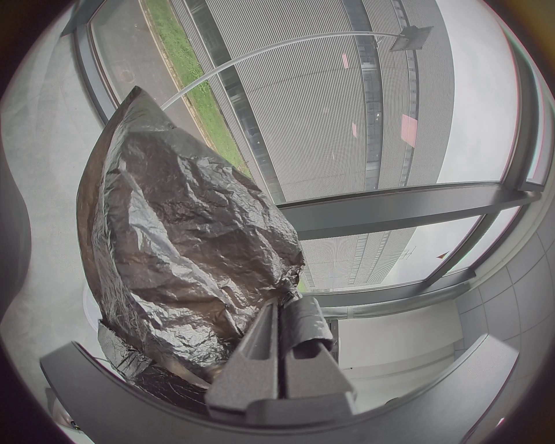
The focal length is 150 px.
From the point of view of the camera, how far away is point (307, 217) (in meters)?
0.617

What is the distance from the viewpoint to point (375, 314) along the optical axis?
170.2 centimetres

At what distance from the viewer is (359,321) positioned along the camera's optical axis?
1.749 m

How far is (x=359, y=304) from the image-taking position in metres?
1.686

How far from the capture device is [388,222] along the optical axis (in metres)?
0.484

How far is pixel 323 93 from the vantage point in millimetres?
561

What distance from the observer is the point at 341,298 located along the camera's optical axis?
176.3cm

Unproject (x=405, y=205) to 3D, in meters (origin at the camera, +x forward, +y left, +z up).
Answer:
(0.494, -0.525, 0.070)

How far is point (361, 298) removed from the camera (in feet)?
5.554

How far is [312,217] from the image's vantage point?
610 millimetres
